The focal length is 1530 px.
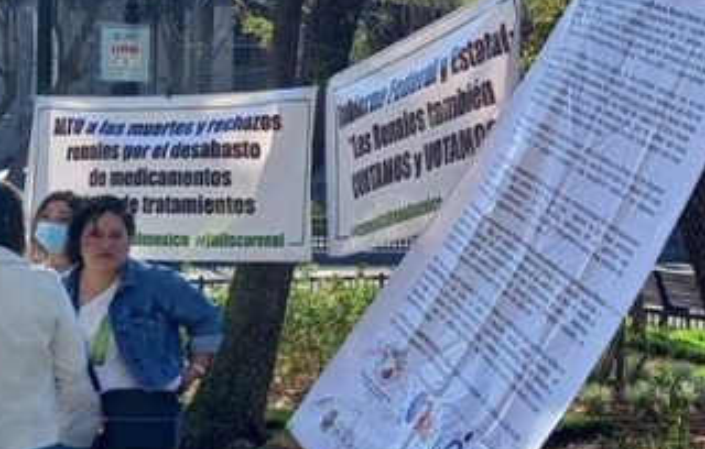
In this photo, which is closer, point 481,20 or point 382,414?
point 382,414

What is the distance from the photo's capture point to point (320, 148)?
8808 mm

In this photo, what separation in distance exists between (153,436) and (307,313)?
22.7 feet

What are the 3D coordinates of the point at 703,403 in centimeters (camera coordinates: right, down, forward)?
(242, 124, 1058)

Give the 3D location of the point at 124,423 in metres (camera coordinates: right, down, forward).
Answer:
(-0.74, 0.65, 4.97)

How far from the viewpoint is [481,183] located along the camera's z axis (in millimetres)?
3878

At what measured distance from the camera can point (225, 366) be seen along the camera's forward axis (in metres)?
8.74

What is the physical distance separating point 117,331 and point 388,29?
1957 centimetres

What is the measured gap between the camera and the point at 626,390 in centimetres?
1034

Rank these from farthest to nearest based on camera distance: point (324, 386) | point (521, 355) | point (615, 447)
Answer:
point (615, 447) → point (324, 386) → point (521, 355)

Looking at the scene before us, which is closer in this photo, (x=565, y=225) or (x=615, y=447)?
(x=565, y=225)

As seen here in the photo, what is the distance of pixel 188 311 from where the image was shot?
205 inches

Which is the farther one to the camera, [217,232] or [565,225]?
[217,232]

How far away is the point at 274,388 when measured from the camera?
36.2 ft

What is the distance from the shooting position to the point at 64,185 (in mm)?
7297

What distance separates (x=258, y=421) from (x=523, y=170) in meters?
5.47

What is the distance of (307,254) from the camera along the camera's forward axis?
675cm

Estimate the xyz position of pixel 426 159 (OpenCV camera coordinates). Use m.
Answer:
(0.25, -0.22, 5.11)

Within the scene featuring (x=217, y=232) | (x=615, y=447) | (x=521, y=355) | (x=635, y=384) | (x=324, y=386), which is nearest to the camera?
(x=521, y=355)

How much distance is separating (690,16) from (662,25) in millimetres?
82

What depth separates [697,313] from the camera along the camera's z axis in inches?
582

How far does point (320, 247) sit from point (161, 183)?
2223 centimetres

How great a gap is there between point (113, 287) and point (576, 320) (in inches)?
95.8
